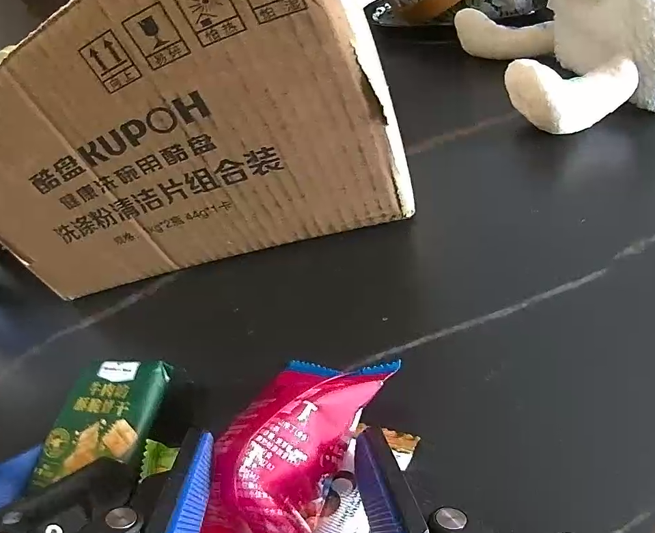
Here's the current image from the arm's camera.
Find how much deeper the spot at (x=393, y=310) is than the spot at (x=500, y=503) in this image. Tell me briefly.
6.1 cm behind.
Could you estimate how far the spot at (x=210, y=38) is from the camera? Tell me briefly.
I'd estimate 12.5 cm.
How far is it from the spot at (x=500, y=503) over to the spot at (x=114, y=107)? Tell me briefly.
Estimated: 19.5 cm.
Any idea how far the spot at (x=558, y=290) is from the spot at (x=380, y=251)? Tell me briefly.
I'd say 8.0 cm.
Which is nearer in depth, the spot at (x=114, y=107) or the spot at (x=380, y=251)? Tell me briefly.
Closer: the spot at (x=114, y=107)
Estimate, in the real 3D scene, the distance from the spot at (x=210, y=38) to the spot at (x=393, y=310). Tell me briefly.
Estimated: 12.3 cm.
